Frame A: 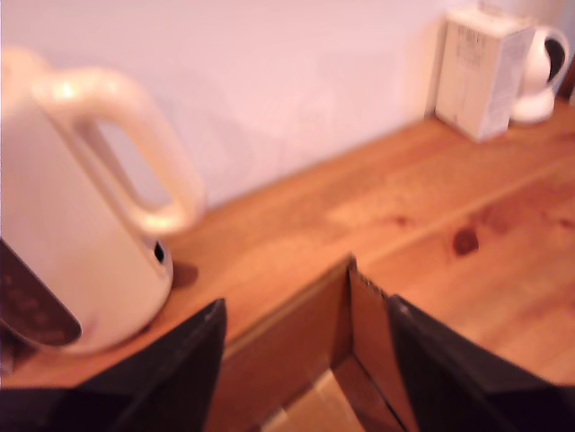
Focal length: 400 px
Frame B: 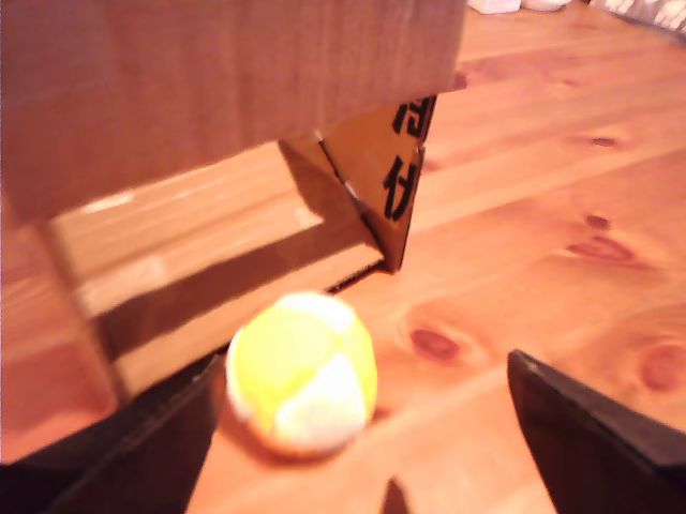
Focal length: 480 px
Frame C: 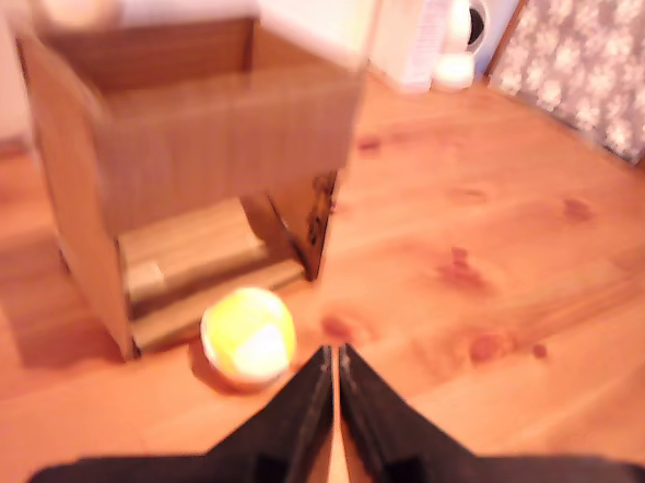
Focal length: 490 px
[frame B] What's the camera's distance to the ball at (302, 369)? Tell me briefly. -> Roughly 0.165 metres from the viewpoint.
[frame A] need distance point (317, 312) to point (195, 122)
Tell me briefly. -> It's about 0.265 metres.
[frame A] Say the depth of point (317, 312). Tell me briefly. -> 0.246 metres, roughly.
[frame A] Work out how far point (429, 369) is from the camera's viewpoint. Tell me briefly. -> It's roughly 0.095 metres from the lens.
